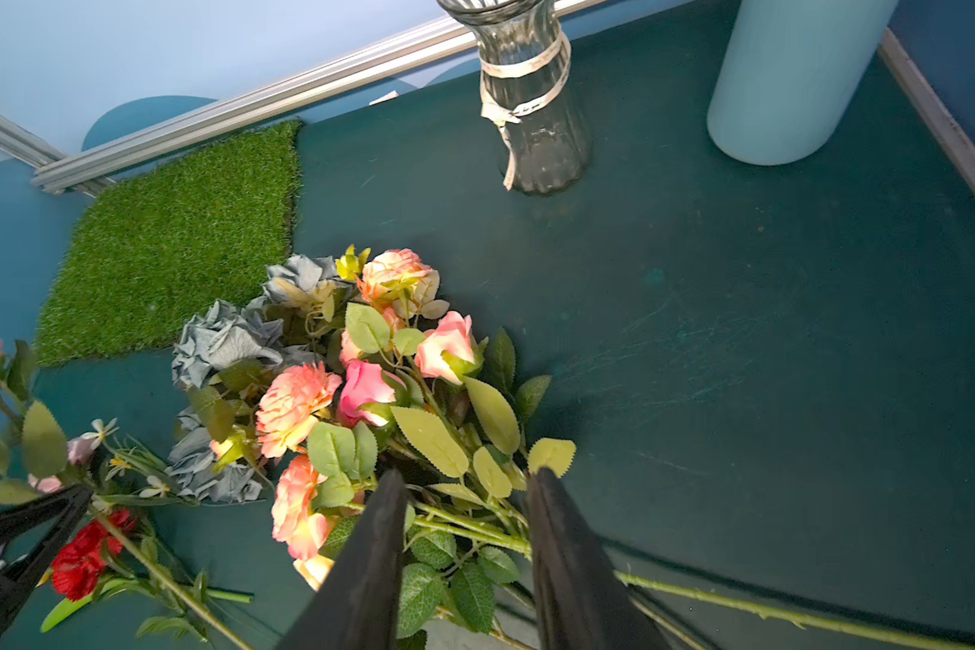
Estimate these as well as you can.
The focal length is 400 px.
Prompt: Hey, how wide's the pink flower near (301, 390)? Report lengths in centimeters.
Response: I'd say 4.7 cm.

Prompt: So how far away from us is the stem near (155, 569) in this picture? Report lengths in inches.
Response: Somewhere near 15.6 in.

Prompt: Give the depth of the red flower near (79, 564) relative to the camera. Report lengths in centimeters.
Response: About 40.4 cm from the camera.

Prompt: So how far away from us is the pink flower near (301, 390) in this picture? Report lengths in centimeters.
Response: 32.4 cm.

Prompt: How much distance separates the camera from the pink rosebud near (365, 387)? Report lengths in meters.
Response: It's roughly 0.339 m from the lens.

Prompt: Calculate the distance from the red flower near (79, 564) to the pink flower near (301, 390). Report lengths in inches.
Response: Just about 12.9 in.

